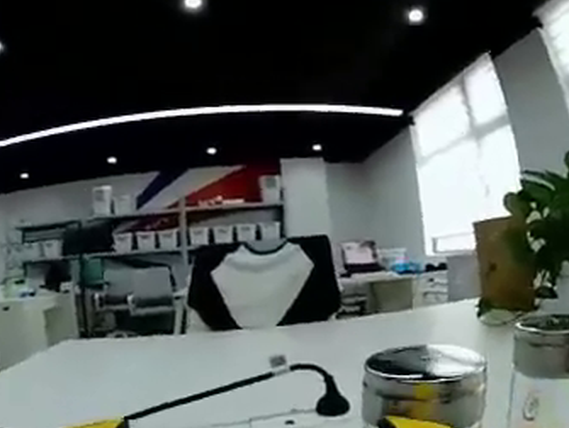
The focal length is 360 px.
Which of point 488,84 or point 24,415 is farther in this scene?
point 488,84

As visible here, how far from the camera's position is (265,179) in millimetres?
5165

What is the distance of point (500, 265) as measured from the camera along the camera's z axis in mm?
820

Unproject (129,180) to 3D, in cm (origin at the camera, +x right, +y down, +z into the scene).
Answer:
(-231.0, -55.3, 503.1)

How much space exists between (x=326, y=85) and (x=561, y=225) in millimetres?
3646

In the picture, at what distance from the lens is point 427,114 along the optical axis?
12.639 ft

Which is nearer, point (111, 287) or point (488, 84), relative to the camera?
point (488, 84)

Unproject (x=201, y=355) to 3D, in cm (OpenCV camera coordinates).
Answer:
(-16.0, 27.1, 63.6)

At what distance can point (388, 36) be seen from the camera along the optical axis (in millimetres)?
3012

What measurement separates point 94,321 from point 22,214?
7.248 ft

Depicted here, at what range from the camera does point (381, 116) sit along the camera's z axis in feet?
15.524

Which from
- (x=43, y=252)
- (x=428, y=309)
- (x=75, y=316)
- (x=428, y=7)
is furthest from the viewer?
(x=43, y=252)

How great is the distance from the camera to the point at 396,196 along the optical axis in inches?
184.78

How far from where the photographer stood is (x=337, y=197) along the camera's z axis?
5327 mm

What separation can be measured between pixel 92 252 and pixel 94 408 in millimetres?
3424

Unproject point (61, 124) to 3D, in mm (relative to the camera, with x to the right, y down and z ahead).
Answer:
(-2676, -1197, 3684)

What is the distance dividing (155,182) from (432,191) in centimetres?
382.6

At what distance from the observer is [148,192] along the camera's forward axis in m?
5.049

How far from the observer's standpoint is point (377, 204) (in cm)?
522.4

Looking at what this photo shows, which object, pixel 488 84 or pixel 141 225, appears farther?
pixel 141 225

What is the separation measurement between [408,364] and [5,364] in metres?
3.397

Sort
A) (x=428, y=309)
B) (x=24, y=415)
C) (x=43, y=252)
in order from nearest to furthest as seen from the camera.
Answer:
(x=24, y=415)
(x=428, y=309)
(x=43, y=252)

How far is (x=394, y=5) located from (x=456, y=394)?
3206 mm
